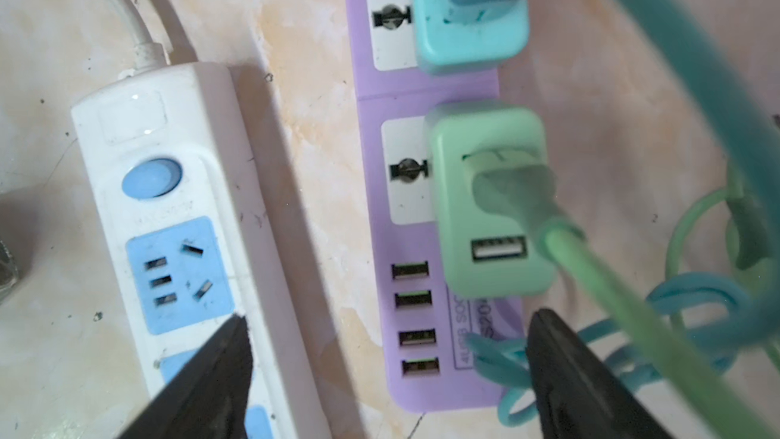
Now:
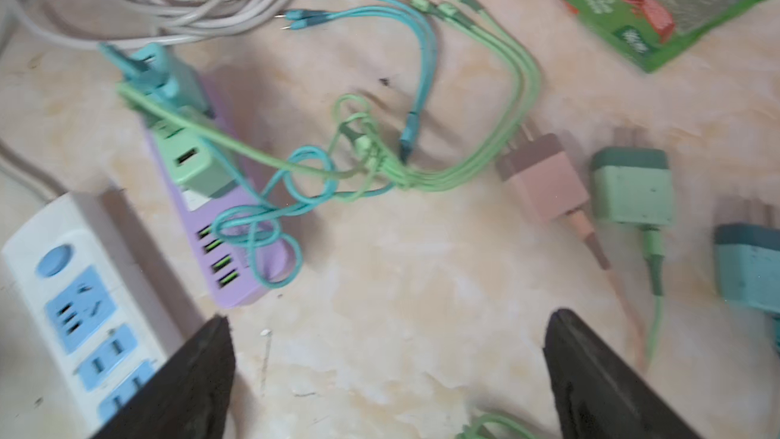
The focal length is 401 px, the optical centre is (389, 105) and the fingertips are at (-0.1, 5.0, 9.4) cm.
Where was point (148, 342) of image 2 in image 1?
[277, 403]
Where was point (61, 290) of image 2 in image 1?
[154, 228]
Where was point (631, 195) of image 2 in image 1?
out of view
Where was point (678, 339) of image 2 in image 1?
out of view
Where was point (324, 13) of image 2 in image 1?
out of view
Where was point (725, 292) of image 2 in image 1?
out of view
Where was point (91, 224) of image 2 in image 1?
[218, 144]
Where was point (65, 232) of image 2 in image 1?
[178, 141]
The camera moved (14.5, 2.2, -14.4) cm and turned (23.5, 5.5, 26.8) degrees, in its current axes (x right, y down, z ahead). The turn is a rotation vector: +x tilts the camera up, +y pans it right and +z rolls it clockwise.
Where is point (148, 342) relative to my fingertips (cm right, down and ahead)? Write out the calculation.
In image 1: (277, 403)
Lens distortion: small
With the camera's turn undone = (277, 403) rotated by (-23.5, -5.5, -26.8) degrees = (452, 865)
Parallax in y = 865 − 342 = 523 px
Pixels from centre = 865 − 105 = 760 px
Depth = (focal length × move down − pixels from centre × move ahead) ÷ parallax = (401 × 2.2 − 760 × (-14.4)) ÷ 523 = (882.2 − (-10944)) ÷ 523 = 11826.2 ÷ 523 = 22.6 cm
Right of the camera ≈ -13.6 cm
Down from the camera ≈ 12.6 cm
From the fingertips = (right, down, depth) − fingertips = (-13.6, 12.6, 22.6) − (-0.1, 5.0, 9.4) = (-13.5, 7.6, 13.2) cm
Between the fingers? no
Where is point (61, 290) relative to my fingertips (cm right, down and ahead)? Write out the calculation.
In image 1: (154, 228)
Lens distortion: small
With the camera's turn undone = (154, 228) rotated by (-23.5, -5.5, -26.8) degrees = (171, 623)
Parallax in y = 623 − 290 = 333 px
Pixels from centre = 623 − 105 = 518 px
Depth = (focal length × move down − pixels from centre × move ahead) ÷ parallax = (401 × 2.2 − 518 × (-14.4)) ÷ 333 = (882.2 − (-7459.2)) ÷ 333 = 8341.4 ÷ 333 = 25.0 cm
Right of the camera ≈ -20.5 cm
Down from the camera ≈ 10.8 cm
From the fingertips = (right, down, depth) − fingertips = (-20.5, 10.8, 25.0) − (-0.1, 5.0, 9.4) = (-20.4, 5.8, 15.6) cm
Between the fingers? no
